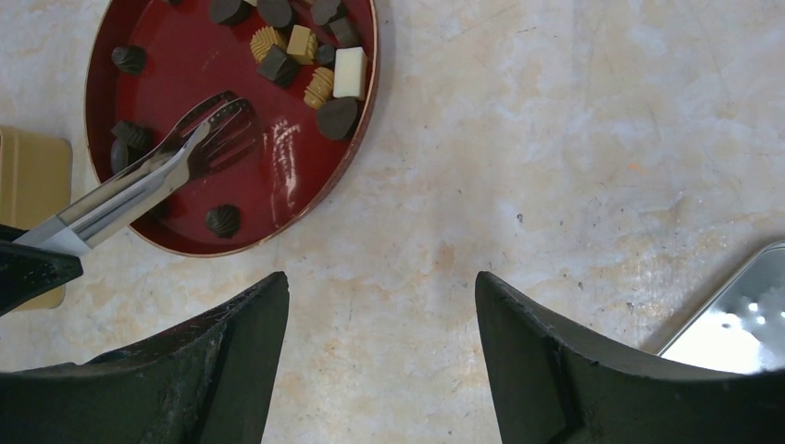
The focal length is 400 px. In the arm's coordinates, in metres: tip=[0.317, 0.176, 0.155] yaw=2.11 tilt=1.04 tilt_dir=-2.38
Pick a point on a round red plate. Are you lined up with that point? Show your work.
Round red plate: at (279, 182)
Going straight down, the gripper lands at: (457, 278)
Gap right in the picture ~ -0.142 m
Gap up in the picture ~ 0.077 m
Picture right, in the arm's axes = (cos(yaw), sin(yaw)) = (cos(2.11), sin(2.11)) = (-0.513, 0.858)
Picture up, in the arm's axes = (-sin(yaw), cos(yaw)) = (-0.858, -0.513)
Move = gap right * picture right + gap up * picture up = -0.142 * (-0.513, 0.858) + 0.077 * (-0.858, -0.513) = (0.007, -0.161) m
Target = tip + move = (0.317, 0.176) + (0.007, -0.161) = (0.324, 0.015) m
Length of the move = sqrt(0.007**2 + (-0.161)**2) = 0.161 m
Lined up (within 0.02 m)? 0.161 >= 0.02, so no
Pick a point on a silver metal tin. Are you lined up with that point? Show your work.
Silver metal tin: at (728, 339)
Going straight down, the gripper lands at: (457, 278)
Gap right in the picture ~ 0.153 m
Gap up in the picture ~ -0.034 m
Picture right, in the arm's axes = (cos(yaw), sin(yaw)) = (cos(2.11), sin(2.11)) = (-0.513, 0.858)
Picture up, in the arm's axes = (-sin(yaw), cos(yaw)) = (-0.858, -0.513)
Move = gap right * picture right + gap up * picture up = 0.153 * (-0.513, 0.858) + (-0.034) * (-0.858, -0.513) = (-0.049, 0.149) m
Target = tip + move = (0.317, 0.176) + (-0.049, 0.149) = (0.268, 0.325) m
Length of the move = sqrt((-0.049)**2 + 0.149**2) = 0.157 m
Lined up (within 0.02 m)? 0.157 >= 0.02, so no
